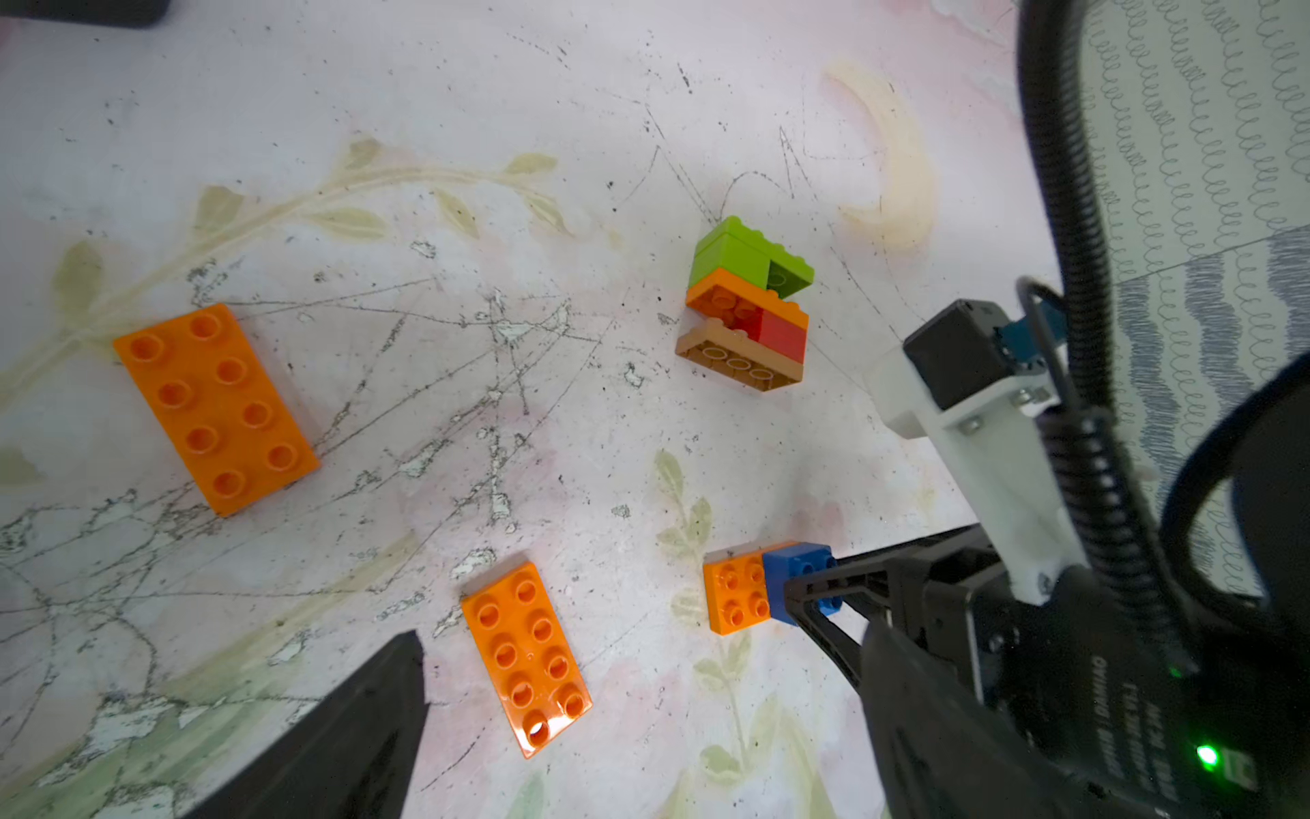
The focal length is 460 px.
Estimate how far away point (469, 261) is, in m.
0.213
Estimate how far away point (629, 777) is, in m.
0.209
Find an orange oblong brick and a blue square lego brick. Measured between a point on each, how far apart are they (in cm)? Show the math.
Orange oblong brick: at (734, 578), depth ≈ 23.6 cm
Blue square lego brick: at (802, 558), depth ≈ 23.5 cm
Offset in the image plane ≈ 3.6 cm
Depth offset = 23.6 − 23.5 = 0.1 cm
Straight-line distance = √(offset in the image plane² + depth offset²) = √(3.6² + 0.1²) = 3.6 cm
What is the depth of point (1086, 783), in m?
0.131
